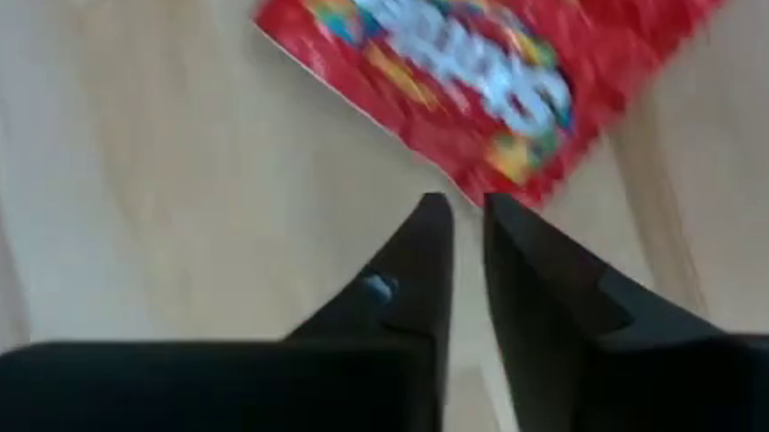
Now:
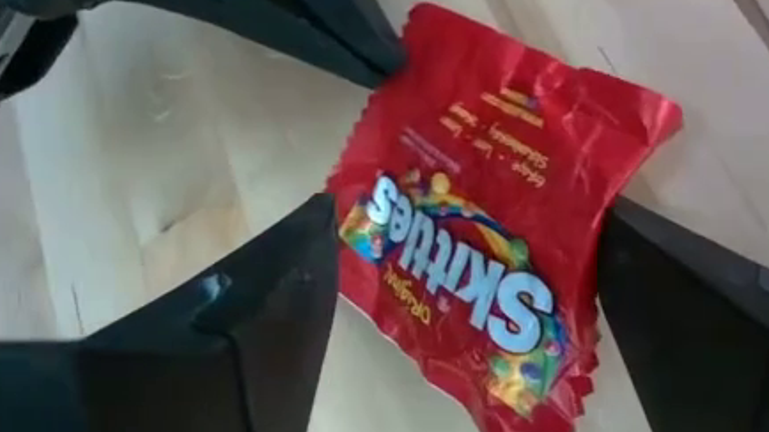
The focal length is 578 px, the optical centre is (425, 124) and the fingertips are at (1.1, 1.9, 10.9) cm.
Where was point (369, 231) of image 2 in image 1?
[346, 9]
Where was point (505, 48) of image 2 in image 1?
out of view
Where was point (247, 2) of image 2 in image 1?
out of view
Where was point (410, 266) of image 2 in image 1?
[406, 51]
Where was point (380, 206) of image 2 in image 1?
out of view
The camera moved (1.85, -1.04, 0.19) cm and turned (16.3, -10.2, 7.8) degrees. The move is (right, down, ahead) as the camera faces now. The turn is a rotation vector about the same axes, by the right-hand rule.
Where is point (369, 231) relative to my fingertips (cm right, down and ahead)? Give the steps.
In image 1: (346, 9)
Lens distortion: small
Corrected for the turn = (346, 9) rotated by (-16.3, 10.2, -7.8) degrees = (447, 180)
Shift in x = 447 - 369 = 78 px
Pixels from centre = 447 - 425 = 22 px
Depth = (focal length * move right - pixels from centre * move ahead) / shift = (578 * 1.85 - 22 * 0.19) / 78 = (1069.3 - 4.18) / 78 = 1065.12 / 78 = 13.7 cm
Right of the camera = (x - centre x) * depth / focal length = (369 - 425) * 13.7 / 578 = -1.3 cm
Down from the camera = (y - centre y) * depth / focal length = (231 - 124) * 13.7 / 578 = 2.5 cm
From the fingertips = (right, down, depth) - fingertips = (-1.3, 2.5, 13.7) - (1.1, 1.9, 10.9) = (-2.4, 0.6, 2.8) cm
Is that point where the fingertips would close? no
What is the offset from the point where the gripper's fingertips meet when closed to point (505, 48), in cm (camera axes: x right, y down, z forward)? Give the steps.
In image 1: out of view, so can't triangulate
Depth: about 12.8 cm
Right of the camera = (x - centre x) * depth / focal length = (505 - 425) * 12.8 / 578 = 1.8 cm
Down from the camera = (y - centre y) * depth / focal length = (48 - 124) * 12.8 / 578 = -1.7 cm
From the fingertips = (right, down, depth) - fingertips = (1.8, -1.7, 12.8) - (1.1, 1.9, 10.9) = (0.7, -3.6, 1.9) cm
Is that point where the fingertips would close? no
